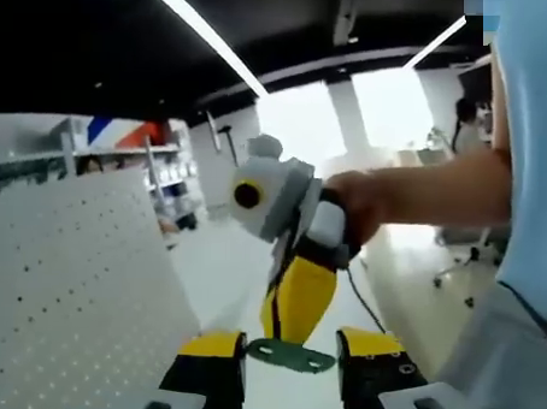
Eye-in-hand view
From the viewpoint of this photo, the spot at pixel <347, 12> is 280.0 cm away.
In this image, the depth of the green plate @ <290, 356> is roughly 10.7 cm.
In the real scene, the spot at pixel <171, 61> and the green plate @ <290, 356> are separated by 394.4 cm, point to point.
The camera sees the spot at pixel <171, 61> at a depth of 307.5 cm.
